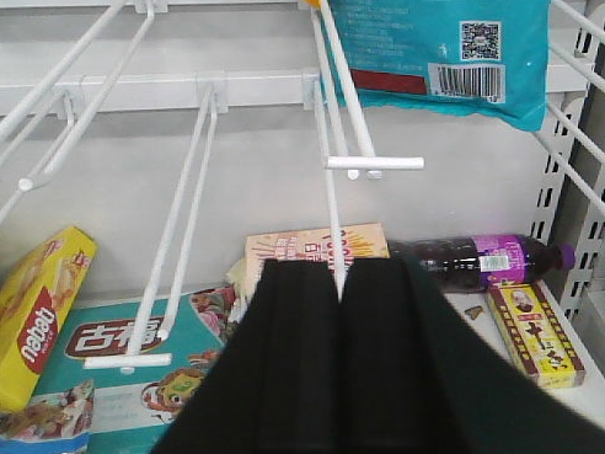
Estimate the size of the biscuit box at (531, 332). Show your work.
True span ≈ 11.8 cm
Edges: (507, 286), (560, 387)
Apparent span = √((560 - 507)² + (387 - 286)²) = 114 px
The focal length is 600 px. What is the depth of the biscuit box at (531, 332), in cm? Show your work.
Depth = focal length · true span / apparent span = 600 · 11.8 / 114 = 62.1 cm
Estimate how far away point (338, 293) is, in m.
0.107
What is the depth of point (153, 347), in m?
0.565
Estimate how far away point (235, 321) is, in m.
0.614
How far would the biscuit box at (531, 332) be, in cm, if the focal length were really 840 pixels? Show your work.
Depth = focal length · true span / apparent span = 840 · 11.8 / 114 = 86.9 cm
